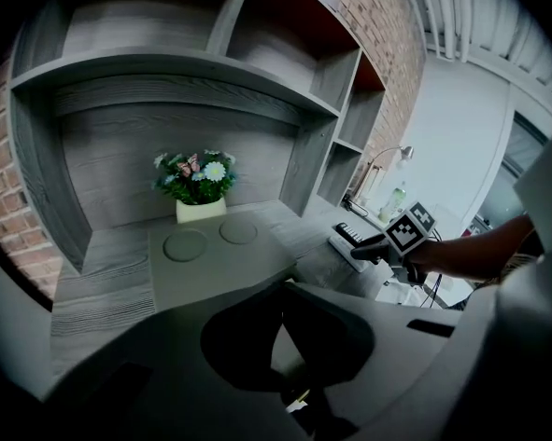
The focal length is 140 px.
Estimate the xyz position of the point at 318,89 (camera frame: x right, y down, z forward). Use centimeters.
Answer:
(12.1, -38.9, 31.1)

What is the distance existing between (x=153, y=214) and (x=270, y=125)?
401 millimetres

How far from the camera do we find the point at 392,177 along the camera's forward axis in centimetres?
139.1

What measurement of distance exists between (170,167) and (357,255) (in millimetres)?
470

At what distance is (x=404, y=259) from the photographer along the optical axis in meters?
0.21

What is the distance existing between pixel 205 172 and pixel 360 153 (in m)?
0.57

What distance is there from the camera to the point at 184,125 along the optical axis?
0.24 m

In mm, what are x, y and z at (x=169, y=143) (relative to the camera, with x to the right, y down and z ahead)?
(-232, -166, 240)

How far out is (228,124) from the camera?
0.947 ft

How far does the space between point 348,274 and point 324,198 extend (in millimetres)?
443

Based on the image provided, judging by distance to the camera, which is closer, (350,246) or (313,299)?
(313,299)

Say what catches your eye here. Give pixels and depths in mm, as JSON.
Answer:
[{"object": "container", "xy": [208, 254], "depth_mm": 229}]

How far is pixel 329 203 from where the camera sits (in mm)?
656

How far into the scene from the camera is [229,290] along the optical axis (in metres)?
0.19

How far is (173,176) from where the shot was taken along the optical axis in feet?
0.77

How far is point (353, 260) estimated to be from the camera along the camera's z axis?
35.4 centimetres

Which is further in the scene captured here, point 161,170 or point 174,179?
point 161,170
